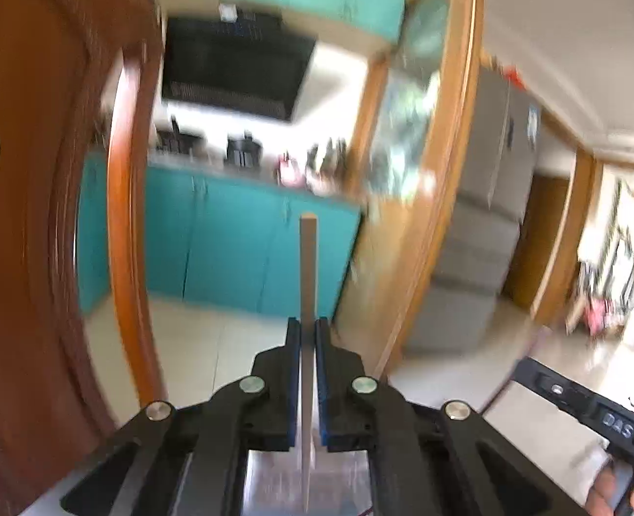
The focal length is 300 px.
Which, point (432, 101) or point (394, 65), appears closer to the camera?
point (432, 101)

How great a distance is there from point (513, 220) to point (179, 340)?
201.4cm

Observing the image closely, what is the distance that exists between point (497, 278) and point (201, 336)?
1774 mm

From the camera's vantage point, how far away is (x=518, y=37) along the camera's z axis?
169.4cm

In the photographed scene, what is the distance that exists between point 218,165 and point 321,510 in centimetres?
149.4

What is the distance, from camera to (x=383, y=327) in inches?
45.51

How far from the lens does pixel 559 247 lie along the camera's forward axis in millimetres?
3012

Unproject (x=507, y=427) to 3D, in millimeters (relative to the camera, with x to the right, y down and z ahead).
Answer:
(1021, 901, 1176)

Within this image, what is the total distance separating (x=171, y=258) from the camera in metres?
1.431

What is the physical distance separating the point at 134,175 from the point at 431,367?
1.802 metres

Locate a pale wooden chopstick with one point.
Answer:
(308, 269)

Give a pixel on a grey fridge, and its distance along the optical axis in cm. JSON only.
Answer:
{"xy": [489, 229], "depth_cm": 157.5}

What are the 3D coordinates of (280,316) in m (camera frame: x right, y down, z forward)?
(-0.200, 0.327, 1.649)

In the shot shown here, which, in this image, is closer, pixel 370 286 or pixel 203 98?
pixel 370 286

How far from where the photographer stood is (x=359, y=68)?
1.824 metres

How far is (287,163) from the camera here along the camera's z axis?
178.0 centimetres

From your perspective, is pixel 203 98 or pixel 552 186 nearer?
pixel 203 98

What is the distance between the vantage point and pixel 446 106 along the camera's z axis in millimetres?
962

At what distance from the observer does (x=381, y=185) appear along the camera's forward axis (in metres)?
1.482
